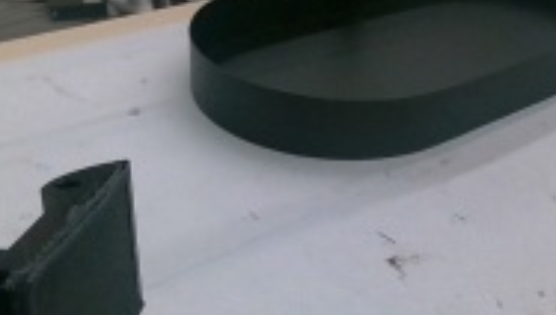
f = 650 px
Which has more distance from the camera: the spot at pixel [218, 108] or the black oval metal tray @ [414, 49]?
The black oval metal tray @ [414, 49]
How far into the scene is the spot at pixel [322, 4], counting from the camera in cm? A rough figure will do. Say it as you would aloud.
Forty-two centimetres
The spot at pixel [150, 310] is less than 30 centimetres from camera, true?
Yes
quick q: the spot at pixel [450, 156] farther from cam than the spot at pixel [165, 268]?
Yes
Quick check: how far is the spot at pixel [165, 268] from the black oval metal tray @ [414, 49] in cm? A rough figure will do. Say it as you would aloud.
Twenty-four centimetres
Distance of the spot at pixel [257, 212] from camera < 40 centimetres?
Yes
